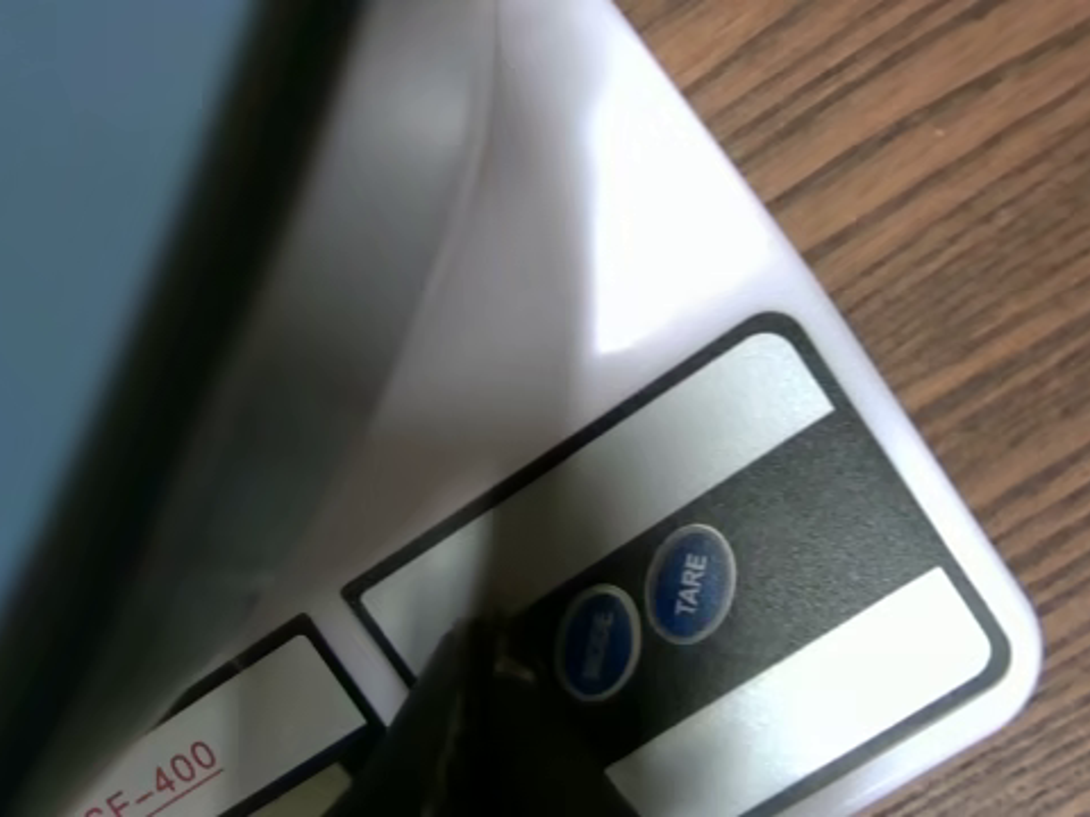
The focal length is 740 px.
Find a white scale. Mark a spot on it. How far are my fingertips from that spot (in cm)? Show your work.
Where the fingertips would meet: pixel (488, 671), depth ≈ 9.5 cm
White scale: pixel (636, 398), depth ≈ 9.4 cm
Forward = object depth - fingertip depth = 9.4 - 9.5 = -0.1 cm
Right of the fingertips ≈ 1.9 cm
Down from the fingertips ≈ -3.5 cm
Straight-line distance = √(forward² + right² + down²) = √((-0.1)² + 1.9² + (-3.5)²) = 4.0 cm
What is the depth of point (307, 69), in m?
0.103
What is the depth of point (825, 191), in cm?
11.1
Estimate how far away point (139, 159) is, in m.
0.105
